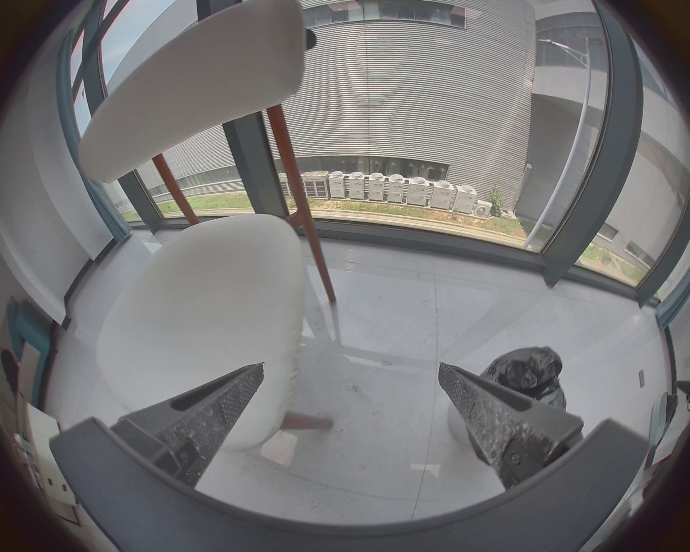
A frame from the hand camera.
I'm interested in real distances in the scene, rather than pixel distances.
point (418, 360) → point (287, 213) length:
34.9 in.
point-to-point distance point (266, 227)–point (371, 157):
22.3 in.
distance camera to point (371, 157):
25.3 in.
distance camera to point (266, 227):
11.2 in.
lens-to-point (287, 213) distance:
36.5 in.
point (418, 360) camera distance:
20.9 in.
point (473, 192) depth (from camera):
24.7 in.
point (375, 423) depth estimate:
16.9 in.
